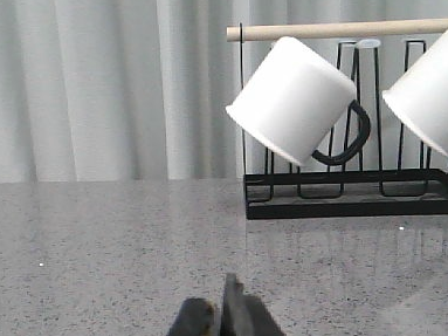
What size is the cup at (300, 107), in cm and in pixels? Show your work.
True size ~ 12.3 cm
Endpoints: (255, 73), (358, 151)
Size in pixels = sqrt((358 - 255)**2 + (151 - 73)**2) = 129 px
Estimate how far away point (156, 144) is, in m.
0.737
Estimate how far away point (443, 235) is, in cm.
49.4
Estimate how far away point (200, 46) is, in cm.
69.7
